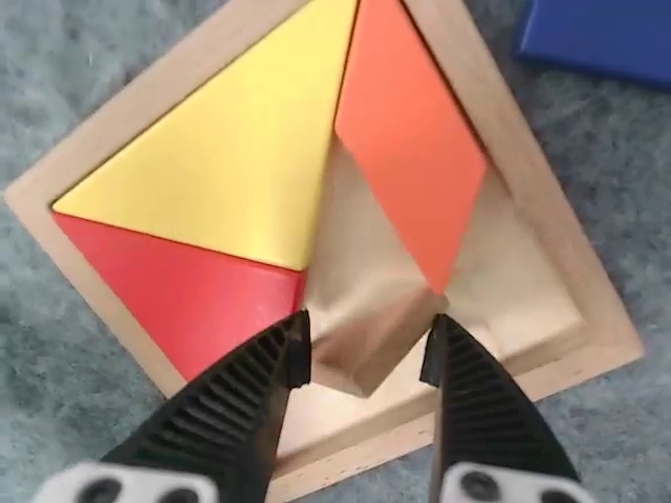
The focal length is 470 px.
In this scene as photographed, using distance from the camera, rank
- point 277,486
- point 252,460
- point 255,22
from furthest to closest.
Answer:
point 277,486 > point 255,22 > point 252,460

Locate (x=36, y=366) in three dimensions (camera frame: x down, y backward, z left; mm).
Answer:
(42, -166, 102)

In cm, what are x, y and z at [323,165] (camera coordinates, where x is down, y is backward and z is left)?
(-1.9, -11.2, 0.2)

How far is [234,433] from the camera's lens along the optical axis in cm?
8.4

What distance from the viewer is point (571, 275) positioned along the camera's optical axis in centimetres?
11.5

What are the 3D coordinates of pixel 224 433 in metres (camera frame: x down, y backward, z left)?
(0.033, -0.084, 0.019)

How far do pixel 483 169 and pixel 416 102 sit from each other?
0.021 meters

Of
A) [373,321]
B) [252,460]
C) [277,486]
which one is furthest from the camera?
[277,486]

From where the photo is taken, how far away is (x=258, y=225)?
0.120 meters

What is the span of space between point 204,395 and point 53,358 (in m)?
0.100

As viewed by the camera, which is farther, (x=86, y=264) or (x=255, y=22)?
(x=86, y=264)

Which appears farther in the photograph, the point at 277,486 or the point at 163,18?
the point at 277,486

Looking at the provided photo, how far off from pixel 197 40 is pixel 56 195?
5.8 cm

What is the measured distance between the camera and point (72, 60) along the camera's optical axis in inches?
4.95

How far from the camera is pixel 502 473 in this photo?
7.4cm

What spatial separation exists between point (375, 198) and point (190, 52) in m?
0.055

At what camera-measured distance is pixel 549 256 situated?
115 millimetres

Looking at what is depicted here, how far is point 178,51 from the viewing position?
0.367 feet

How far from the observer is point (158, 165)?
0.119 meters

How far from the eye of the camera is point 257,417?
89 mm

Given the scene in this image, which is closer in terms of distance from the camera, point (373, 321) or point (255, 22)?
point (255, 22)

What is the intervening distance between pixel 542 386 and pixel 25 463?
187 mm

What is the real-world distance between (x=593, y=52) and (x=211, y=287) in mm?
104
